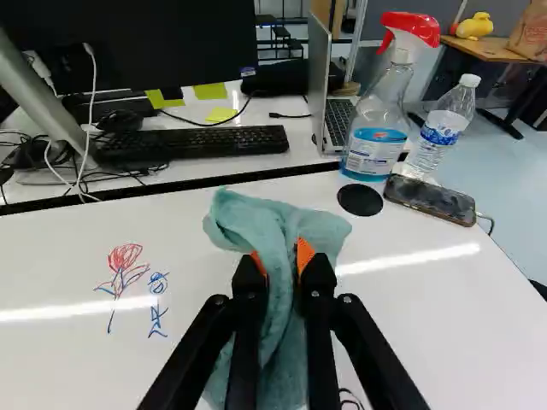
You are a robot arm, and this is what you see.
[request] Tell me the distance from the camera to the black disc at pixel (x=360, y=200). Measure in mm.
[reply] The depth is 413 millimetres.
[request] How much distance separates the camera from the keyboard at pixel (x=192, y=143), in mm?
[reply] Its depth is about 484 millimetres.
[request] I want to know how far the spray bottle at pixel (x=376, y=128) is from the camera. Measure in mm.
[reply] Estimated at 360 millimetres.
